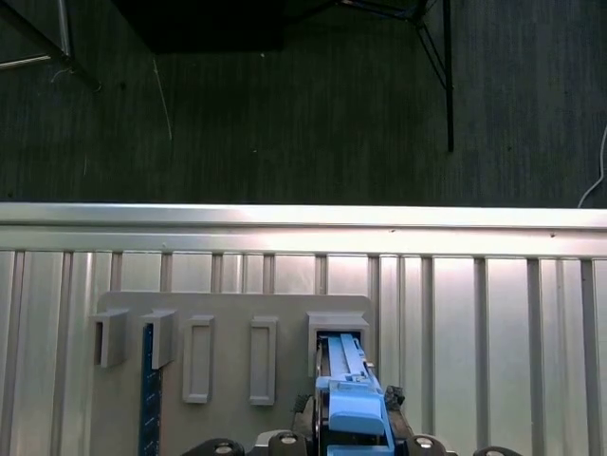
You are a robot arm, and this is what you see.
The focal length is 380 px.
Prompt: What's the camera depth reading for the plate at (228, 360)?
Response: 268 millimetres

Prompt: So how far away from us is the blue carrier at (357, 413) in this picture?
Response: 108 millimetres

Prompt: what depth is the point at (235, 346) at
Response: 268 millimetres

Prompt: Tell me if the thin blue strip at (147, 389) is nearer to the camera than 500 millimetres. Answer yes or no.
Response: yes

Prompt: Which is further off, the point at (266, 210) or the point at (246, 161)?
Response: the point at (246, 161)

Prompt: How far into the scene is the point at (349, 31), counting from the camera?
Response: 1081 millimetres

